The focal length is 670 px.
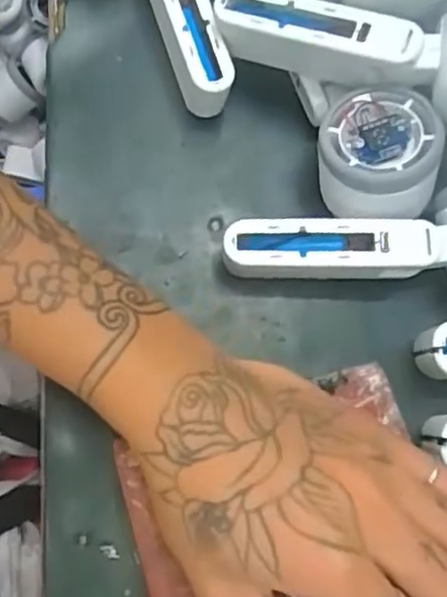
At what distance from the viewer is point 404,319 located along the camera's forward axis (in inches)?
14.38

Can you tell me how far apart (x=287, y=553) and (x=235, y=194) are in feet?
0.63

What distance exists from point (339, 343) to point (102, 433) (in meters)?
0.13

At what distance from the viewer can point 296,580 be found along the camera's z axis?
0.808 feet

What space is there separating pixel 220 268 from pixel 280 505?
0.488 ft

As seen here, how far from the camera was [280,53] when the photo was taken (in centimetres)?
34.0

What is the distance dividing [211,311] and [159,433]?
106 mm

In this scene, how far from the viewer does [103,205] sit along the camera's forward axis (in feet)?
1.22

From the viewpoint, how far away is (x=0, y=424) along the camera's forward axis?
0.52m

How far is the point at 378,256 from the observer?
0.33 meters

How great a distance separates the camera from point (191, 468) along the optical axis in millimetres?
265

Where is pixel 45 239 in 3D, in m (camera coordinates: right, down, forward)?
(-0.078, -0.026, 0.290)

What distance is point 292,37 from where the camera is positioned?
12.59 inches

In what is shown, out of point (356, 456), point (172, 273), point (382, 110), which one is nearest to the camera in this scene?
point (356, 456)

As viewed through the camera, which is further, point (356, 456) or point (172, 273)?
point (172, 273)

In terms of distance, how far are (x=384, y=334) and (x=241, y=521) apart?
152 millimetres

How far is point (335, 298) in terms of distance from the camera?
1.200ft

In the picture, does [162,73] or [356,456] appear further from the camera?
[162,73]

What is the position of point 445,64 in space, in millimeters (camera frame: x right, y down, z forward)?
(101, -107, 308)

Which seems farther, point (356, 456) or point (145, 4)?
point (145, 4)

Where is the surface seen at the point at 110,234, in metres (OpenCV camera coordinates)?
(-0.063, -0.036, 0.367)

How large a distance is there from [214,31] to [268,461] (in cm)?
21.4

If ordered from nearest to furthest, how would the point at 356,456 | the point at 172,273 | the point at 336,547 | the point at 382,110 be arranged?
the point at 336,547, the point at 356,456, the point at 382,110, the point at 172,273
